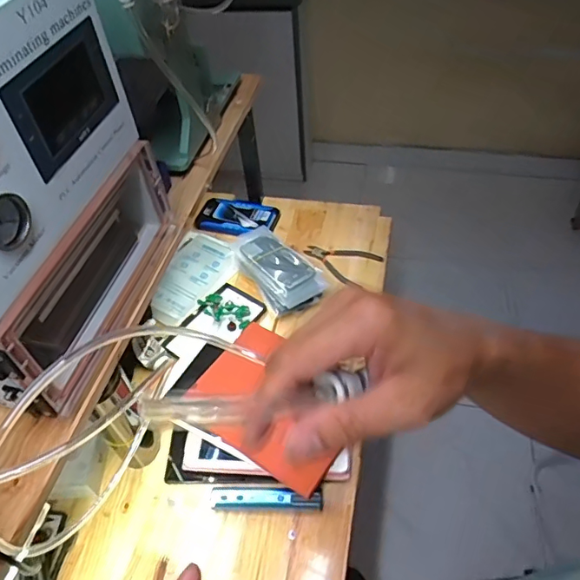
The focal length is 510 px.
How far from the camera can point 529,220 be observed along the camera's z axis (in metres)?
1.713

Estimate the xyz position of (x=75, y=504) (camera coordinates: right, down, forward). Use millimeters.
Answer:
(-305, 304, 730)

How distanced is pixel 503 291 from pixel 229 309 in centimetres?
124.0

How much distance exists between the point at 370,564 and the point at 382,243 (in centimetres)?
89.7

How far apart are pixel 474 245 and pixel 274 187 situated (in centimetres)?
79.8

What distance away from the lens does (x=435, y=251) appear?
1822 mm

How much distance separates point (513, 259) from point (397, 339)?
5.586 ft

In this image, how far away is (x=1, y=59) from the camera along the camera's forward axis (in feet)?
1.161

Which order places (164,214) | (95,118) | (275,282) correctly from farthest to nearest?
(275,282)
(164,214)
(95,118)

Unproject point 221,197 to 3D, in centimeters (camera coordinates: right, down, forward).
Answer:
(-15.2, -20.7, 112.2)

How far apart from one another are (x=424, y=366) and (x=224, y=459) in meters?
0.567

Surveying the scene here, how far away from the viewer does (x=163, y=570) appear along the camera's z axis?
0.669 metres

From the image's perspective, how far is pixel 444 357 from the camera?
255mm

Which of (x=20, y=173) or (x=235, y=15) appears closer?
(x=20, y=173)

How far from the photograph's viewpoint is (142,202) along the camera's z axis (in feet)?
1.939

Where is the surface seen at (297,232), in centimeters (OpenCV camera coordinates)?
(1.5, -12.0, 104.5)

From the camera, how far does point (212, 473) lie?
75.6cm

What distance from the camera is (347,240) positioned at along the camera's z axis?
1.012m

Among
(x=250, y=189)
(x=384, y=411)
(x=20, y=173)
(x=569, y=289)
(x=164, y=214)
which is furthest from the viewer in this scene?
(x=569, y=289)

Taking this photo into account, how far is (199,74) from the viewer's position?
0.726m

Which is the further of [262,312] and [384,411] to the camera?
[262,312]

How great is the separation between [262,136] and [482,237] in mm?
863

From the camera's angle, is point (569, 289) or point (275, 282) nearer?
point (275, 282)
